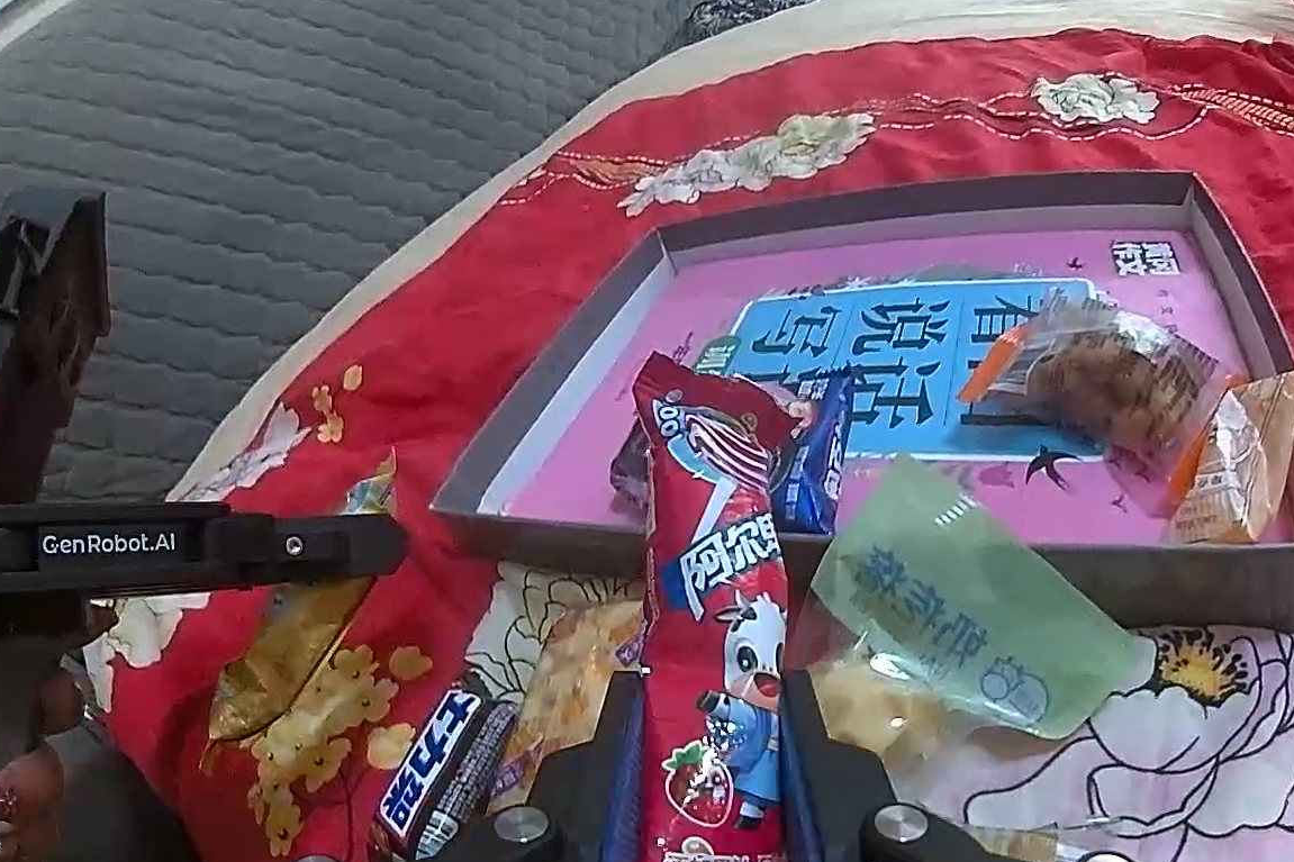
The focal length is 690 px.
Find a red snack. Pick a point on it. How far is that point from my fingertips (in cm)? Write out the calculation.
Where the fingertips would meet: at (719, 703), depth ~ 12.9 cm
Red snack: at (717, 627), depth ~ 11.5 cm
Ahead = object depth - fingertip depth = 11.5 - 12.9 = -1.4 cm
Right of the fingertips ~ 0.0 cm
Down from the fingertips ~ -1.7 cm
Straight-line distance = sqrt(ahead**2 + right**2 + down**2) = sqrt((-1.4)**2 + 0.0**2 + (-1.7)**2) = 2.2 cm
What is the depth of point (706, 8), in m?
1.061
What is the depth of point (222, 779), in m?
0.222
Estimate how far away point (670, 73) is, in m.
0.842
